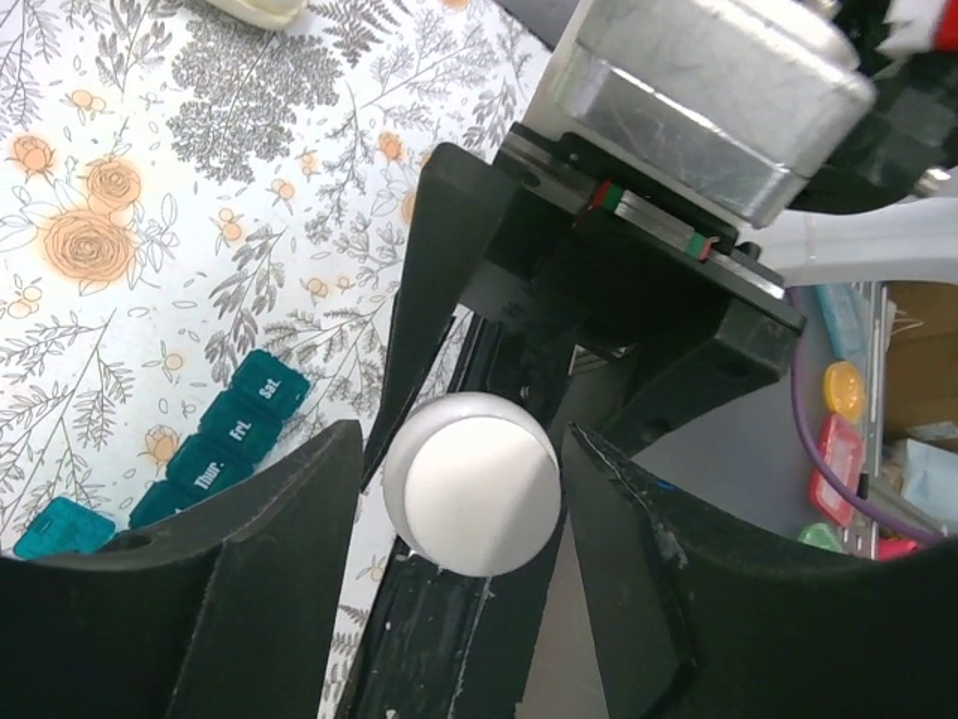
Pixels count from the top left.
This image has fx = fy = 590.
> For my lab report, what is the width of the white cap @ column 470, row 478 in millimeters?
46 mm
